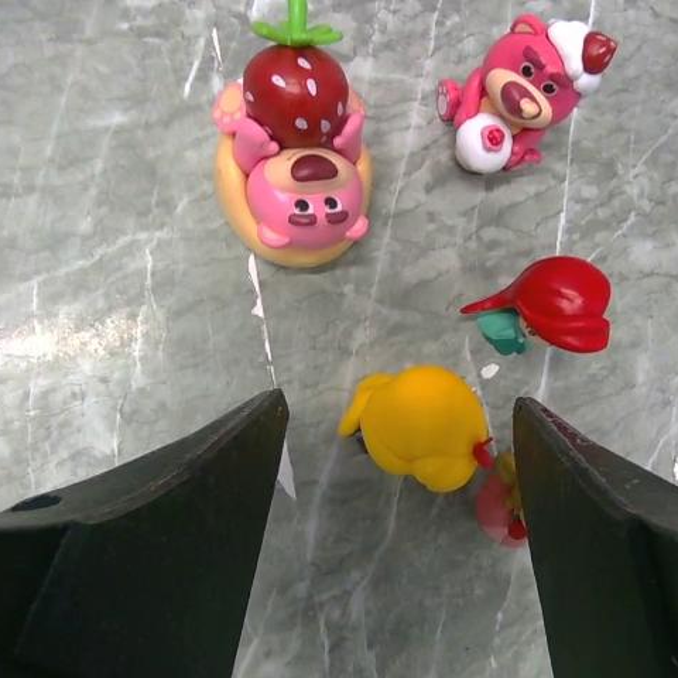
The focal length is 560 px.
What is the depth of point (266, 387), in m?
0.19
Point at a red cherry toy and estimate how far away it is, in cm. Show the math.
Position in the image: (555, 302)
Opposite edges: (466, 306), (607, 303)
Size in the image = √((607 - 466)² + (306 - 303)²) = 141 px
Actual size ≈ 5.1 cm
Distance from the camera = focal length × actual size / size in the image = 560 × 5.1 / 141 = 20.3 cm
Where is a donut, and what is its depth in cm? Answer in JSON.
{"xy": [297, 157], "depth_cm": 16.7}
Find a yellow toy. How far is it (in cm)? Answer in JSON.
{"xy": [418, 425], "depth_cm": 15.8}
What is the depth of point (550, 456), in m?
0.11
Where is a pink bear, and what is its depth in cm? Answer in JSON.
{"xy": [523, 92], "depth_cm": 19.1}
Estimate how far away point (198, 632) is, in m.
0.10
